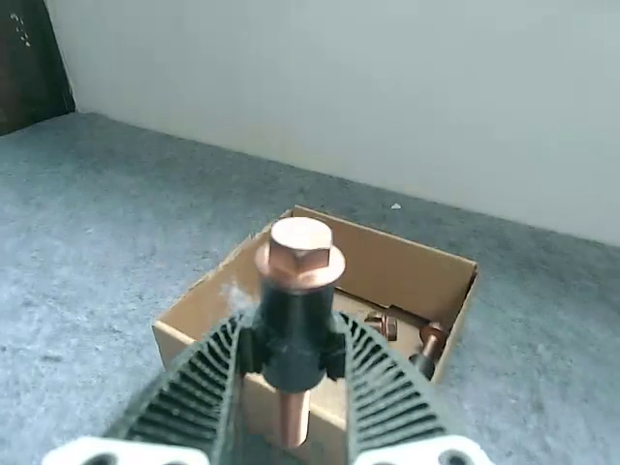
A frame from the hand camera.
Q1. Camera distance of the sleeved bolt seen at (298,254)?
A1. Approx. 9.7 centimeters.

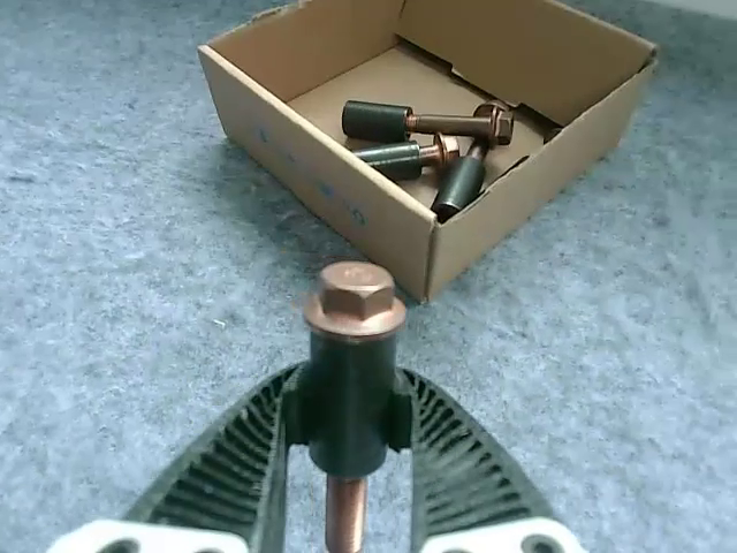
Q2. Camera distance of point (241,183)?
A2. Approx. 26.6 centimeters.

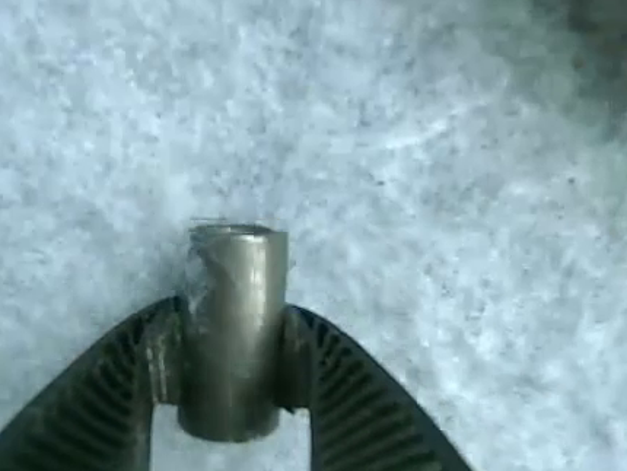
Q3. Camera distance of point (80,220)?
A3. Approx. 11.4 centimeters.

